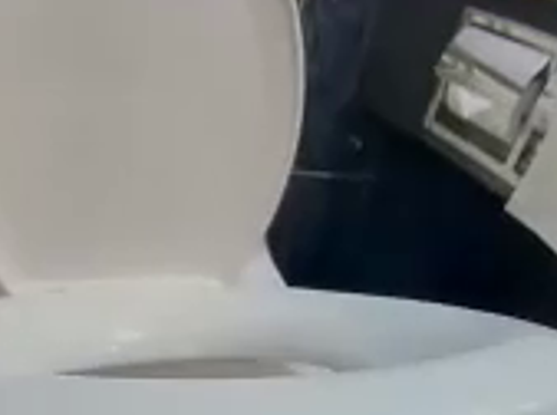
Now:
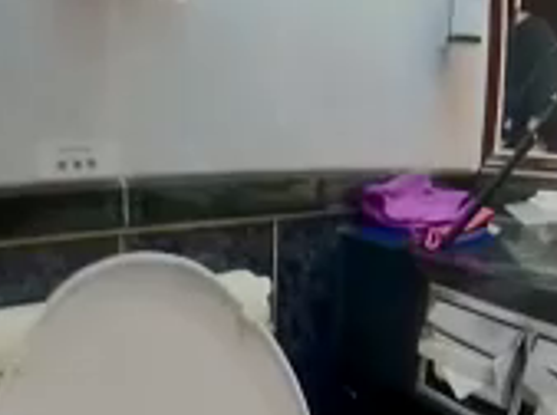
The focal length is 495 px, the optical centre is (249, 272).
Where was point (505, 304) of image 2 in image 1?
[541, 27]
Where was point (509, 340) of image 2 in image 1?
[532, 67]
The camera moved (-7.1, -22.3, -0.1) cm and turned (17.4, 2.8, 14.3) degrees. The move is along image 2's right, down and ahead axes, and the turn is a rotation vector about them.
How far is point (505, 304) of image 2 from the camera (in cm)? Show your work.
Match in image 1: (541, 27)
Lens distortion: too large to triangulate
Estimated depth ≈ 55.3 cm
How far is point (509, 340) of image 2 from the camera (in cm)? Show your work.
Match in image 1: (532, 67)
Lens distortion: too large to triangulate
Estimated depth ≈ 55.3 cm
